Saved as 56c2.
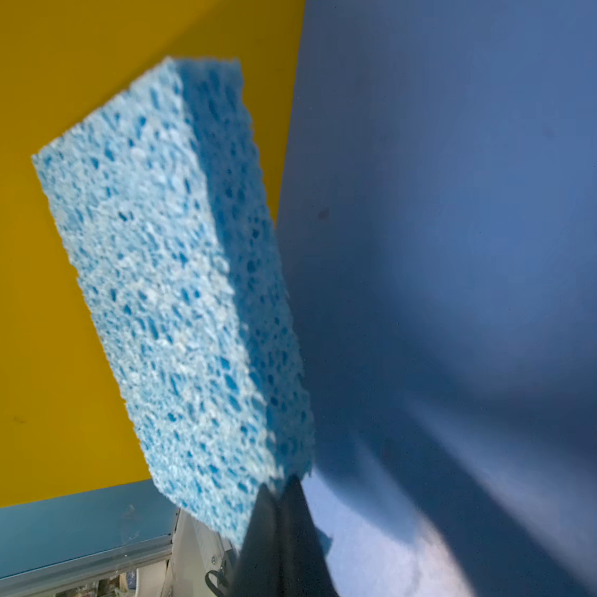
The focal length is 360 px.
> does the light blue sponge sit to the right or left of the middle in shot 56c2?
left
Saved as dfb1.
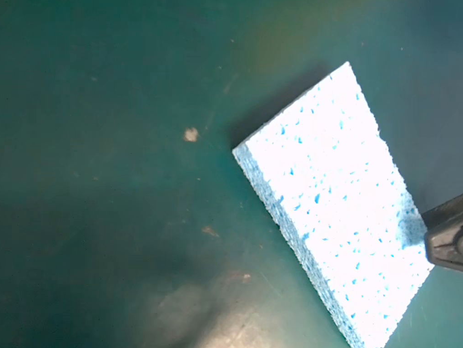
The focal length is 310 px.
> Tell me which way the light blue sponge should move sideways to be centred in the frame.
left
